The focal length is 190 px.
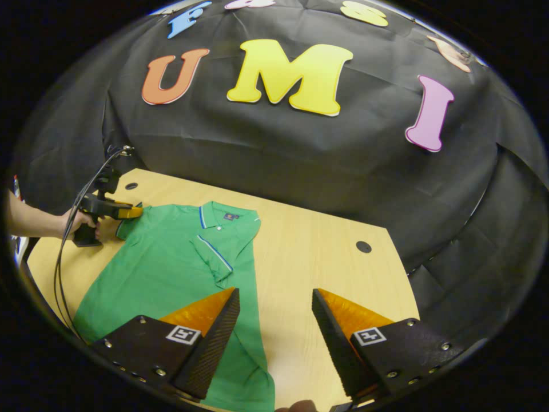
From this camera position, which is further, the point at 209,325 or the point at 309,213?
the point at 309,213

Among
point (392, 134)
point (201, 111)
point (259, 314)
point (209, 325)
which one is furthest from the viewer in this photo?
point (201, 111)

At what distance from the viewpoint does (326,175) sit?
552 millimetres

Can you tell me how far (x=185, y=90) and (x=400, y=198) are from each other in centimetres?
86.8

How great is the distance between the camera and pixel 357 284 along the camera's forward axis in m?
0.349

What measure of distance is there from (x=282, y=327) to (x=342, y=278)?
18.9cm

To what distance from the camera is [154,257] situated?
1.026 ft

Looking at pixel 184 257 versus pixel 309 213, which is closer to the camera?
pixel 184 257

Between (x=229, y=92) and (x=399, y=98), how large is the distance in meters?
0.523

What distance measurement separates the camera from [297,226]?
1.675ft

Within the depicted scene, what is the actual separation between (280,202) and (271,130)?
10.49 inches

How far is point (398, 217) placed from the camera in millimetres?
562

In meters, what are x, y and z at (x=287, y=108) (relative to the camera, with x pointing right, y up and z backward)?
(0.038, 0.323, -0.467)

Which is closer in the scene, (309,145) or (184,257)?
(184,257)

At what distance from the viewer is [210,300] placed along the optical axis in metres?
0.114

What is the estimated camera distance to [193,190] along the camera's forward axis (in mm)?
592

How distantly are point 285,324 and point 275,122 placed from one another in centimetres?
56.4

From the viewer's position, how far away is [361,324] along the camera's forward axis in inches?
3.05

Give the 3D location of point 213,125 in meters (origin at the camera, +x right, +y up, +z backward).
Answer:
(-0.204, 0.305, -0.532)

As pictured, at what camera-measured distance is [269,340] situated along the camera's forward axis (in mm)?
222

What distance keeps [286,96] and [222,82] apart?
0.227 meters

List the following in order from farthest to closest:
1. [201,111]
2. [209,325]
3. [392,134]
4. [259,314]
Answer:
1. [201,111]
2. [392,134]
3. [259,314]
4. [209,325]

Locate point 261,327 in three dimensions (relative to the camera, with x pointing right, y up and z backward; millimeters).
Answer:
(-24, -227, -243)
